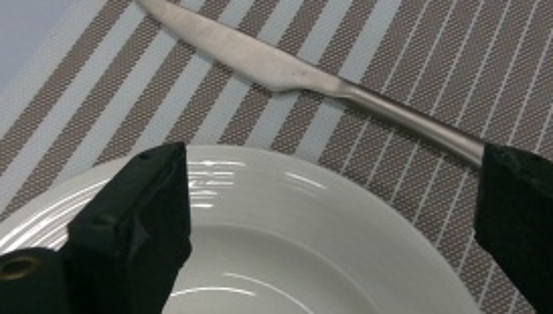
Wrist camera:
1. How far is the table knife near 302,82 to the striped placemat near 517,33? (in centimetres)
11.4 centimetres.
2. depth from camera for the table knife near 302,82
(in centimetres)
20.7 centimetres.
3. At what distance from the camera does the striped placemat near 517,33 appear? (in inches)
8.5 inches.
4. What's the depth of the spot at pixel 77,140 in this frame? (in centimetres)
20.7 centimetres.
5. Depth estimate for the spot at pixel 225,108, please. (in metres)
0.209 metres.
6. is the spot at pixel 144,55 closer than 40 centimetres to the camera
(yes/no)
Yes.
